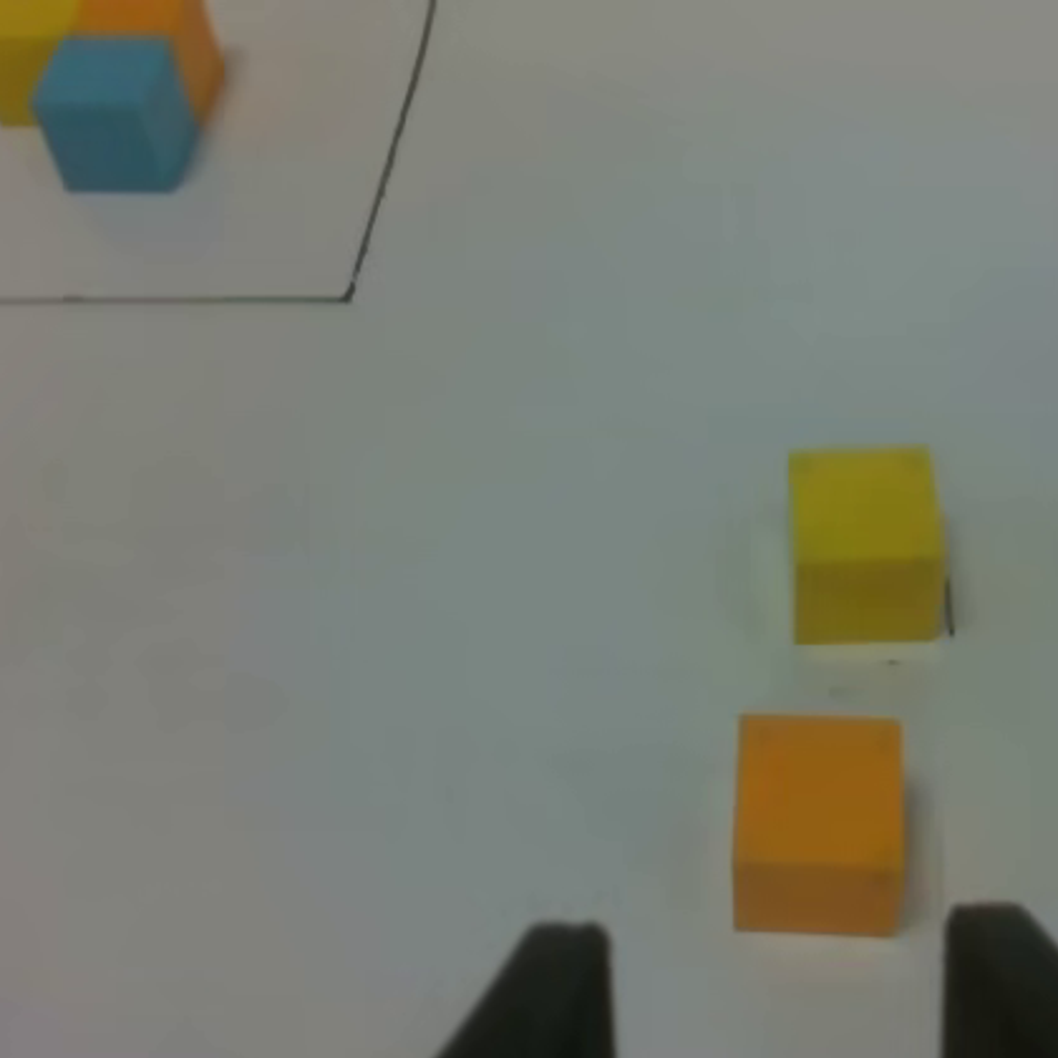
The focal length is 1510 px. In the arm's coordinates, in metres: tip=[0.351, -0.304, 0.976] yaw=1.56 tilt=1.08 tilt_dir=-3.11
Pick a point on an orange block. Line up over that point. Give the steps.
Orange block: pixel (817, 779)
Where the gripper would land: below the image
Gap right in the image ≈ 0.009 m
Gap up in the image ≈ 0.148 m
Image right, in the arm's axes = (cos(yaw), sin(yaw)) = (cos(1.56), sin(1.56)) = (0.011, 1.000)
Image up, in the arm's axes = (-sin(yaw), cos(yaw)) = (-1.000, 0.011)
Move = gap right · image right + gap up · image up = 0.009 · (0.011, 1.000) + 0.148 · (-1.000, 0.011) = (-0.148, 0.011) m
Goal = tip + move = (0.351, -0.304) + (-0.148, 0.011) = (0.203, -0.293) m
Length of the move = √((-0.148)² + 0.011²) = 0.148 m
Lined up to begin with (within 0.02 m)? 0.148 ≥ 0.02, so no
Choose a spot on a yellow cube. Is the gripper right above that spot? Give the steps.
Yellow cube: pixel (867, 527)
Where the gripper would land: below the image
Gap right in the image ≈ 0.027 m
Gap up in the image ≈ 0.226 m
Image right, in the arm's axes = (cos(yaw), sin(yaw)) = (cos(1.56), sin(1.56)) = (0.011, 1.000)
Image up, in the arm's axes = (-sin(yaw), cos(yaw)) = (-1.000, 0.011)
Move = gap right · image right + gap up · image up = 0.027 · (0.011, 1.000) + 0.226 · (-1.000, 0.011) = (-0.226, 0.029) m
Goal = tip + move = (0.351, -0.304) + (-0.226, 0.029) = (0.125, -0.275) m
Length of the move = √((-0.226)² + 0.029²) = 0.228 m
Lined up (within 0.02 m)? 0.228 ≥ 0.02, so no
